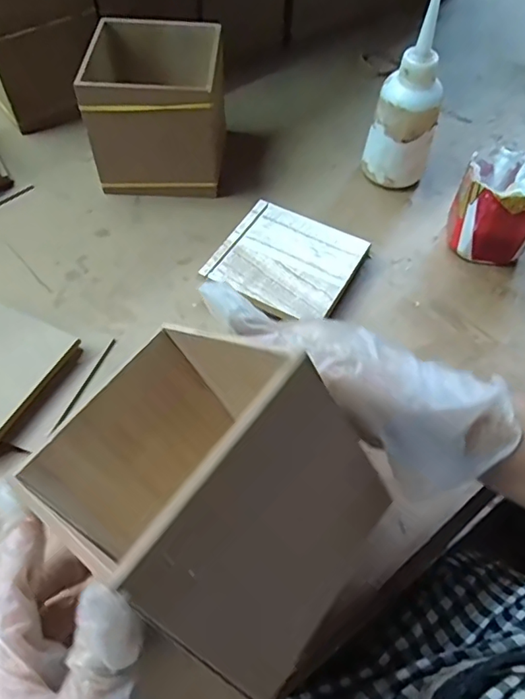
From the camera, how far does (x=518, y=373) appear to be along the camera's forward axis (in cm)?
39.9

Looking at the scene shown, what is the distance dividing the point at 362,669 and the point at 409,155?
1.410 ft

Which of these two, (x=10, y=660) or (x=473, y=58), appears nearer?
(x=10, y=660)

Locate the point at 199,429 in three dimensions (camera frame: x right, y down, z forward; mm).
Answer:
(-38, 48, 312)

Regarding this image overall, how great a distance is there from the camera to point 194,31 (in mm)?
476

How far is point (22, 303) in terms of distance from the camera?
0.43 m

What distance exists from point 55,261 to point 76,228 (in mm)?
43

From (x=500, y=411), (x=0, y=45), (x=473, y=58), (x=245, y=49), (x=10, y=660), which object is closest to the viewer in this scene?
(x=10, y=660)

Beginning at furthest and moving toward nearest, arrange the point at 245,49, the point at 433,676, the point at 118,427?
the point at 245,49 → the point at 433,676 → the point at 118,427

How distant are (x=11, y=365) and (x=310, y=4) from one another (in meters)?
0.54

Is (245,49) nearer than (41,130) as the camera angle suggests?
No

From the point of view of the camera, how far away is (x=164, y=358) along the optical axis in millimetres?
290

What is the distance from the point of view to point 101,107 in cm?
42.9

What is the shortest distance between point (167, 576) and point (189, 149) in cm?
37.7

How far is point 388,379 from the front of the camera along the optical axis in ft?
0.81

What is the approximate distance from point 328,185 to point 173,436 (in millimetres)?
330

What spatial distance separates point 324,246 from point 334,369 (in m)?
0.22

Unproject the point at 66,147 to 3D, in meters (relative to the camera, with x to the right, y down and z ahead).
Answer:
(-0.204, -0.210, 0.538)

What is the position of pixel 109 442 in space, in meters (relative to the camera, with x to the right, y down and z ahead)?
(-0.081, 0.049, 0.275)

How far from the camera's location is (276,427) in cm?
22.0

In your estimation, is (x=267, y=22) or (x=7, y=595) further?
(x=267, y=22)

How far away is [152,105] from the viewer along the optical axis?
0.43 m

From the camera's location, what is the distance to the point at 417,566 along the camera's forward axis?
1.093 feet
